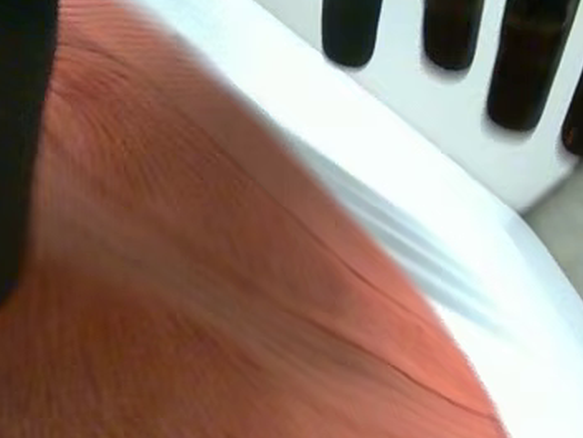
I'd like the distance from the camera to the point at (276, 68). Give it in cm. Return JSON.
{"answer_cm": 52}
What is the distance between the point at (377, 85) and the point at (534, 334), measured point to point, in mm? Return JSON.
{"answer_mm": 318}
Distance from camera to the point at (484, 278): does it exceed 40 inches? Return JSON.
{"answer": false}
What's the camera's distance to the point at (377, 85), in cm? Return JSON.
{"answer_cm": 70}
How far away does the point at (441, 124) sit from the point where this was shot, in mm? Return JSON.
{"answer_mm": 744}
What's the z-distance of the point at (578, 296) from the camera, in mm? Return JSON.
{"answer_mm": 737}
